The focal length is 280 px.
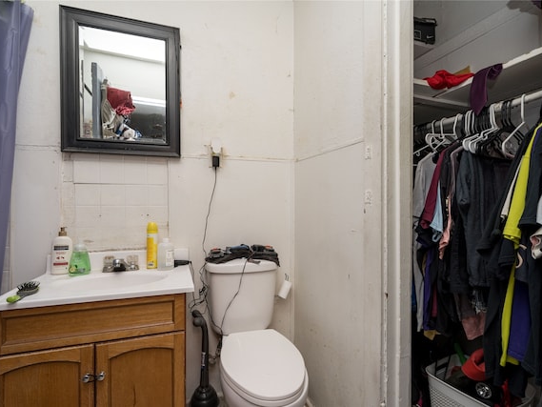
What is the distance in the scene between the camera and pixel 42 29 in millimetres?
1336

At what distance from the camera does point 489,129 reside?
118 cm

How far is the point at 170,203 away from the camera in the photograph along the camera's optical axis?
4.95 ft

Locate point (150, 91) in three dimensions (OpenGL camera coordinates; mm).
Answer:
(-634, 586, -1474)

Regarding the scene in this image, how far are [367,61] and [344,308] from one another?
1029 millimetres

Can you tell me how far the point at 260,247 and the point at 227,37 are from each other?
1224 mm

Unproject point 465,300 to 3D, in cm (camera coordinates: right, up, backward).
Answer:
(84, -42, -118)

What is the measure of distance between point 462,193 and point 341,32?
0.88m

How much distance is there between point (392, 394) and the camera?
98cm

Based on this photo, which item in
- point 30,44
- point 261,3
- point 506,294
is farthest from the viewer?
point 261,3

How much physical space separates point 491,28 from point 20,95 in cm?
235

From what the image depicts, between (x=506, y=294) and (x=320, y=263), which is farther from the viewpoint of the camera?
(x=320, y=263)

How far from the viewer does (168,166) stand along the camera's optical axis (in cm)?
151

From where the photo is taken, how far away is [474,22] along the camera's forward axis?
59.5 inches

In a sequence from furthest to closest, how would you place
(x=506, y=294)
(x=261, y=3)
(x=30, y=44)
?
(x=261, y=3), (x=30, y=44), (x=506, y=294)

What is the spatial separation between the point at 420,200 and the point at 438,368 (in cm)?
92

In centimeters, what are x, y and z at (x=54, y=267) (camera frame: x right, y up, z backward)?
(-96, -28, -126)

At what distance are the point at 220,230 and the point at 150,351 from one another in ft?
2.29

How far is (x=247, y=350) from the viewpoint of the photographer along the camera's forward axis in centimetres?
124

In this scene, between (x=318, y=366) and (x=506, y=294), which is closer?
(x=506, y=294)

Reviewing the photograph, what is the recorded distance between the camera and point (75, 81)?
136cm

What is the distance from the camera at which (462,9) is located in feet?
5.20

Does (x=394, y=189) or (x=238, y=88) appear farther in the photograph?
(x=238, y=88)
